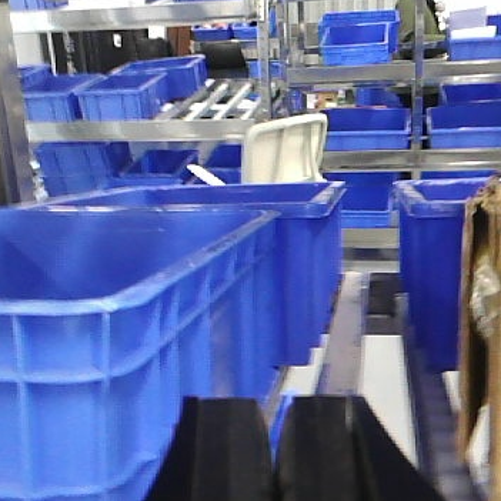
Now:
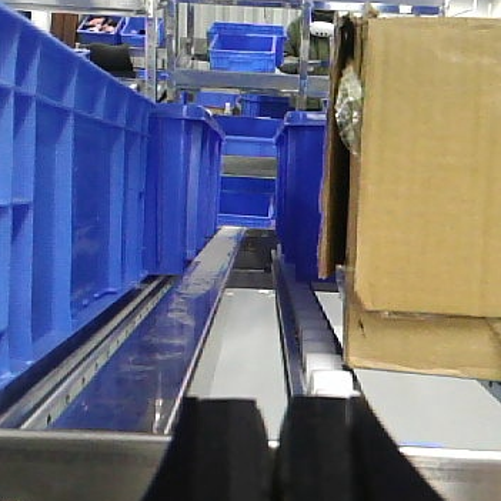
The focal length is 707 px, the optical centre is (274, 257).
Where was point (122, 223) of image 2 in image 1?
[252, 349]
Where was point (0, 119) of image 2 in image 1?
[148, 379]
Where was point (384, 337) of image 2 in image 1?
out of view
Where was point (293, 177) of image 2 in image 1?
[418, 263]
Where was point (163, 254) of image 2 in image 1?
[291, 348]
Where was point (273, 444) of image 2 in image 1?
on the gripper
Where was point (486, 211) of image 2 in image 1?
out of view
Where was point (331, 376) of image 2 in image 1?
out of view
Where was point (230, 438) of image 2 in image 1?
on the gripper
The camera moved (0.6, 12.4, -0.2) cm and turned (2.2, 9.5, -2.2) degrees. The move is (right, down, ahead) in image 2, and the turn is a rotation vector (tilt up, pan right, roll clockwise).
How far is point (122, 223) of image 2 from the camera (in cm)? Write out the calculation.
Same point in image 1: (252, 349)
Lens distortion: small
Without the rotation = (252, 349) rotated by (-2.2, -9.5, 2.2) degrees = (128, 376)
Disparity in y = 376 - 223 = 153 px
Pixels from centre = 376 - 257 = 119 px
Depth = (focal length * move down - pixels from centre * move ahead) / disparity = (707 * 12.4 - 119 * (-0.2)) / 153 = (8766.8 - (-23.8)) / 153 = 8790.6 / 153 = 57.5 cm
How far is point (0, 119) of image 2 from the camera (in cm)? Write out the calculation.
Same point in image 1: (148, 379)
Lens distortion: small
Without the rotation = (148, 379) rotated by (-2.2, -9.5, 2.2) degrees = (15, 406)
Disparity in y = 406 - 119 = 287 px
Pixels from centre = 406 - 257 = 149 px
Depth = (focal length * move down - pixels from centre * move ahead) / disparity = (707 * 12.4 - 149 * (-0.2)) / 287 = (8766.8 - (-29.8)) / 287 = 8796.6 / 287 = 30.7 cm
